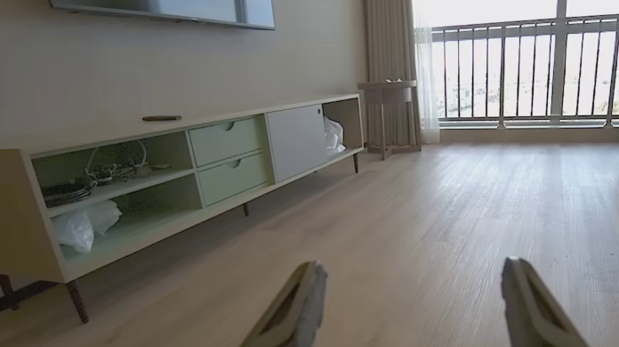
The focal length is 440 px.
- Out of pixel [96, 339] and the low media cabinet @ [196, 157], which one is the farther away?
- the low media cabinet @ [196, 157]
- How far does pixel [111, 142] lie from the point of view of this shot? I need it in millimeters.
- approx. 1393 millimeters
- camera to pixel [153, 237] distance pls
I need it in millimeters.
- approx. 1518 millimeters
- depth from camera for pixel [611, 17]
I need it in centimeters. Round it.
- approx. 290 centimeters
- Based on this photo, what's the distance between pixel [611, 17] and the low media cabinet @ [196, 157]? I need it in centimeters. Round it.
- approx. 307 centimeters
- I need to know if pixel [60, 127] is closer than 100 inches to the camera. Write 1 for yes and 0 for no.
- 1
